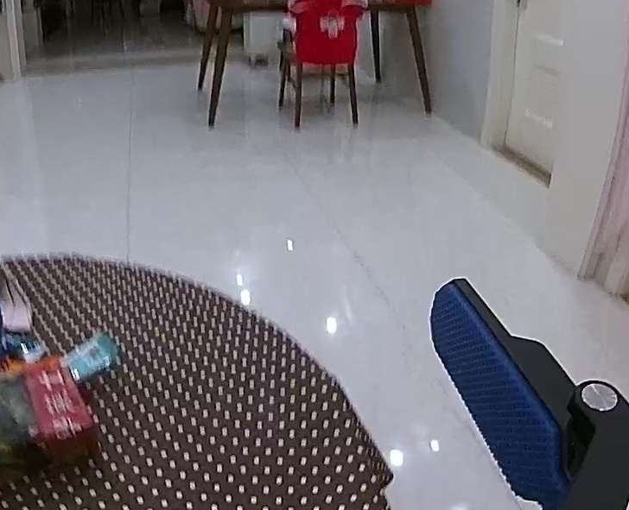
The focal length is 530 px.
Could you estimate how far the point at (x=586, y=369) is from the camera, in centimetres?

around 148.0 centimetres

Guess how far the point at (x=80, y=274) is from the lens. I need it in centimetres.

around 54.8 centimetres

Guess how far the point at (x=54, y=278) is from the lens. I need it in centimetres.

around 53.3 centimetres

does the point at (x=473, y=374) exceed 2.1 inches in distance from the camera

yep

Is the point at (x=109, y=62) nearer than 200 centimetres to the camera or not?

nope

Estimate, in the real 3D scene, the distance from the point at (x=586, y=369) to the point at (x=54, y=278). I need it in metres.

around 1.508 metres

